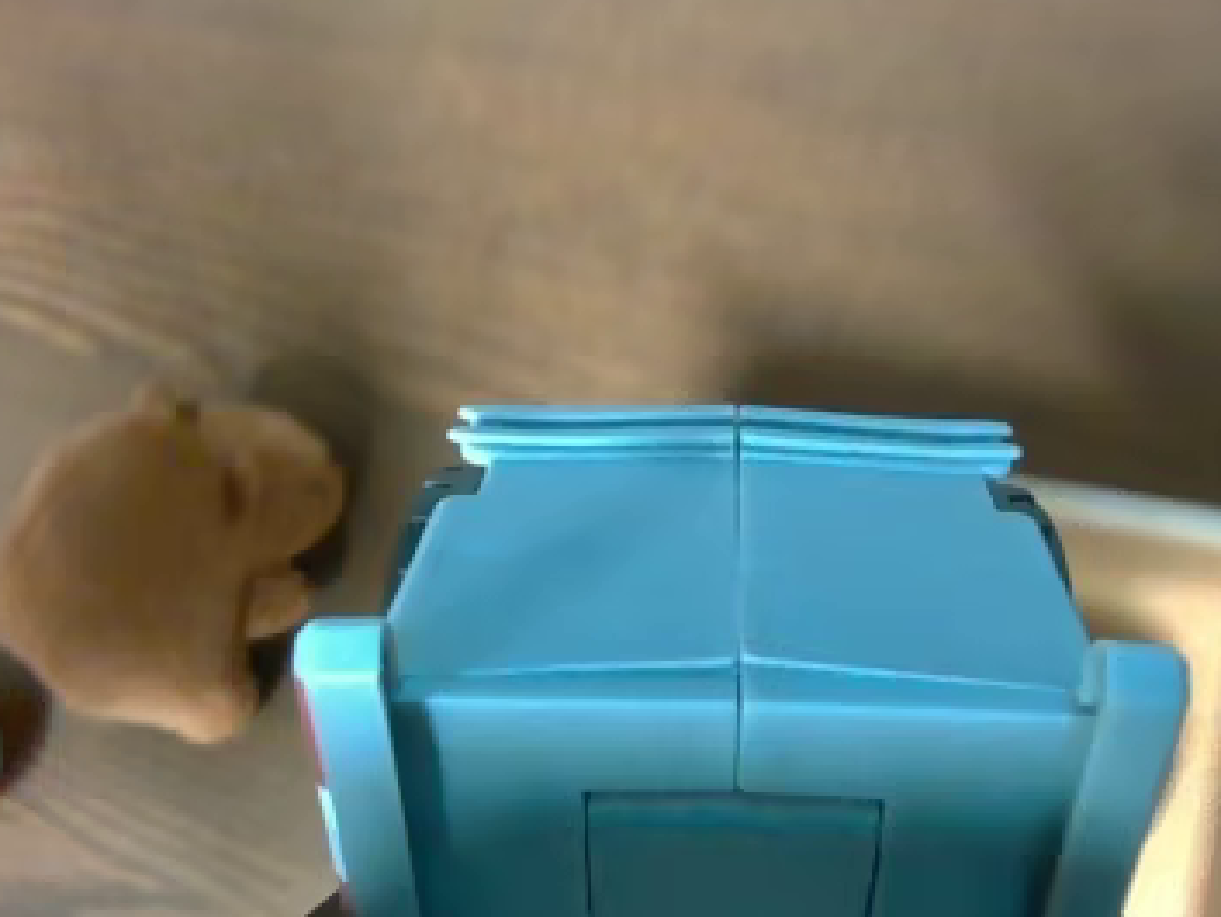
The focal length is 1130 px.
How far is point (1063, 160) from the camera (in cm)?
36.0
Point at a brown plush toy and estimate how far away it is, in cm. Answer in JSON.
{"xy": [188, 496], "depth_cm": 34.0}
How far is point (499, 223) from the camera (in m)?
0.406
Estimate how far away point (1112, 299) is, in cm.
34.9
